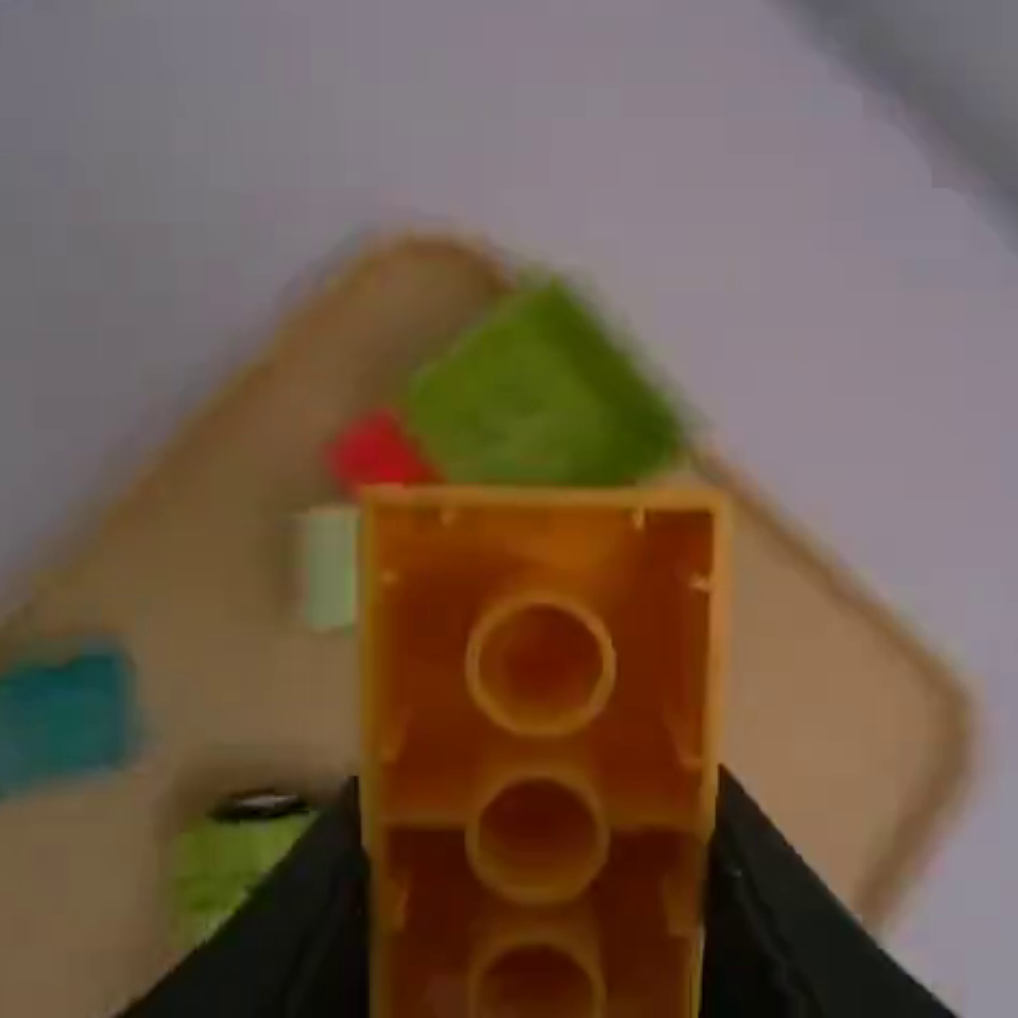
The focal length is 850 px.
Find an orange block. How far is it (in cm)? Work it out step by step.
Pixel: (543, 623)
Edge pixels: (364, 752), (716, 752)
Apparent span = 716 - 364 = 352 px
True span ≈ 3.0 cm
Distance = focal length * true span / apparent span = 850 * 3.0 / 352 = 7.2 cm
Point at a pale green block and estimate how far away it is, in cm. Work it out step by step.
Pixel: (331, 526)
Edge pixels: (328, 509), (328, 630)
Apparent span = 630 - 509 = 121 px
True span ≈ 3.3 cm
Distance = focal length * true span / apparent span = 850 * 3.3 / 121 = 23.2 cm
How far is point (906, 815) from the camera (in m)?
0.273
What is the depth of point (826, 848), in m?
0.266
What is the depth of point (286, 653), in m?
0.237
